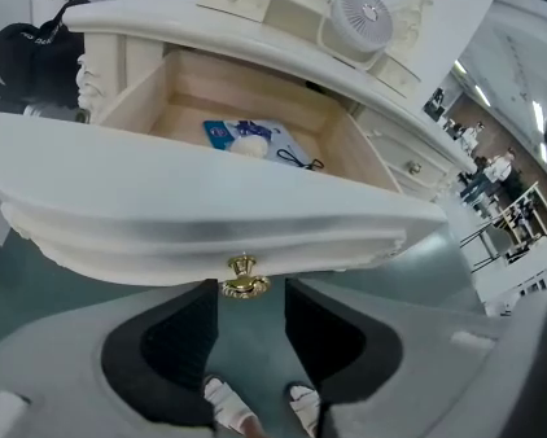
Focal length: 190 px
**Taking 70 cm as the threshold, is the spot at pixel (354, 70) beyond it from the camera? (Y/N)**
N

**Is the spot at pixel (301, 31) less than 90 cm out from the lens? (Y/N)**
Y

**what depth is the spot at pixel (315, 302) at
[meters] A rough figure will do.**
0.09 m

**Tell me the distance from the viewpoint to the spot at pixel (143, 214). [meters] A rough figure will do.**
0.08 m

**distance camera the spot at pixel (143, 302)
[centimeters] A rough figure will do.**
7 cm

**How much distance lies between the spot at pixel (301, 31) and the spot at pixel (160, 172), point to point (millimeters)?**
560 mm

